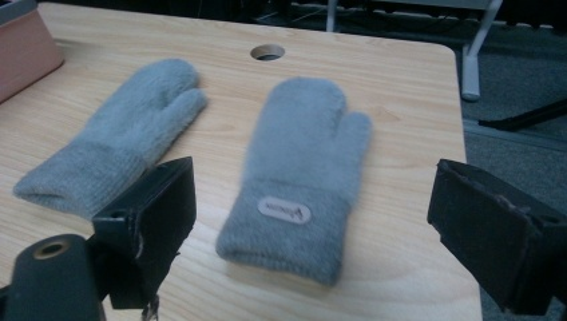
the labelled mitten width: 0.094 metres.
Distance (the small oval label located at (284,211), the labelled mitten located at (300,174)): 0.038 metres.
